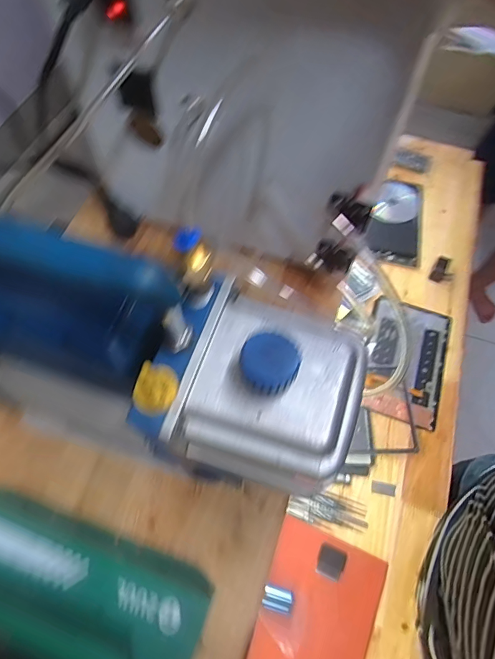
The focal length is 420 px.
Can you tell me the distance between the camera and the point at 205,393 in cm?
26.1

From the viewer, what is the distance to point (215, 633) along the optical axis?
12.85 inches

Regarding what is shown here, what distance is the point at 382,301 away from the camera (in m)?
0.754

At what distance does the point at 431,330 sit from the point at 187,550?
0.574m

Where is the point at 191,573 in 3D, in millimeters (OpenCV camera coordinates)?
(-44, 194, 338)

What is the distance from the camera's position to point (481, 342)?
142.6cm

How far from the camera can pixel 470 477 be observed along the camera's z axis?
0.630 meters

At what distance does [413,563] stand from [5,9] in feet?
2.468

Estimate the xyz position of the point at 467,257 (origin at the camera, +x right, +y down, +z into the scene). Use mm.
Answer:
(417, -136, 801)

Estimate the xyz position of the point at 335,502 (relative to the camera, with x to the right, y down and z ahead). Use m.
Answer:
(0.130, 0.255, 0.624)

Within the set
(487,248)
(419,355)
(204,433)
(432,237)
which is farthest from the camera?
(487,248)

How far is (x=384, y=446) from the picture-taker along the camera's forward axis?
651 millimetres

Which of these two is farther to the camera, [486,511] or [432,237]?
[432,237]

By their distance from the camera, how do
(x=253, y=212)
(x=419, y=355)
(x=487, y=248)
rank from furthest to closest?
(x=487, y=248)
(x=419, y=355)
(x=253, y=212)

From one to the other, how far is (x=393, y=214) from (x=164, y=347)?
0.706 m

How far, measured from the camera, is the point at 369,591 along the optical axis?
0.571 metres

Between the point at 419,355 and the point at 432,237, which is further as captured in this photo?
the point at 432,237

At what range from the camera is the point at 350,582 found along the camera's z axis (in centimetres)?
57.4

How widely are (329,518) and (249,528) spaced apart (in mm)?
299

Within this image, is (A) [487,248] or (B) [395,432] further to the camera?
(A) [487,248]

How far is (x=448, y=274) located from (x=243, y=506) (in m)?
0.618

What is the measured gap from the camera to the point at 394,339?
0.740 meters

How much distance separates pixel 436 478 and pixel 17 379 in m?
0.585
